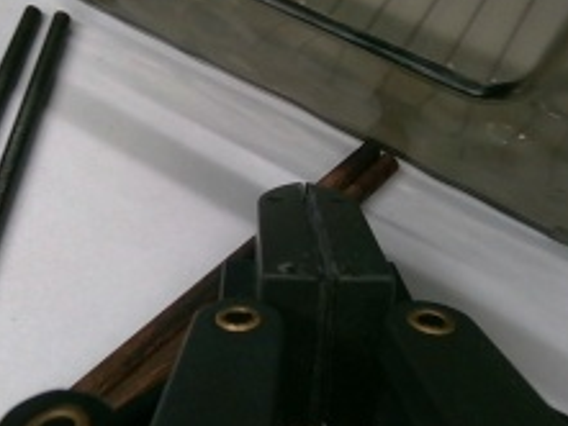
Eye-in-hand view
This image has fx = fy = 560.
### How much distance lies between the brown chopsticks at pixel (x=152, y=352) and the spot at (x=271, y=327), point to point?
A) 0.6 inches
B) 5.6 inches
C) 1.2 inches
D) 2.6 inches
C) 1.2 inches

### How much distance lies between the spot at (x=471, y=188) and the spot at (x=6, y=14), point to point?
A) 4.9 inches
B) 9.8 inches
A) 4.9 inches

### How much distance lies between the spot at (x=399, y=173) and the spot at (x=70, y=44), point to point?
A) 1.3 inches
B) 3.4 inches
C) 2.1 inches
B) 3.4 inches

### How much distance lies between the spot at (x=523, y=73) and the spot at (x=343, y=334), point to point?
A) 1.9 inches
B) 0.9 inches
A) 1.9 inches

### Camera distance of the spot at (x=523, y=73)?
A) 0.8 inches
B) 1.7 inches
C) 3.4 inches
C) 3.4 inches

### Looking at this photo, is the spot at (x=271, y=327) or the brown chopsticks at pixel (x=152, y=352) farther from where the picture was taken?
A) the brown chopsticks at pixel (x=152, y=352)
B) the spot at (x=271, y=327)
A) the brown chopsticks at pixel (x=152, y=352)

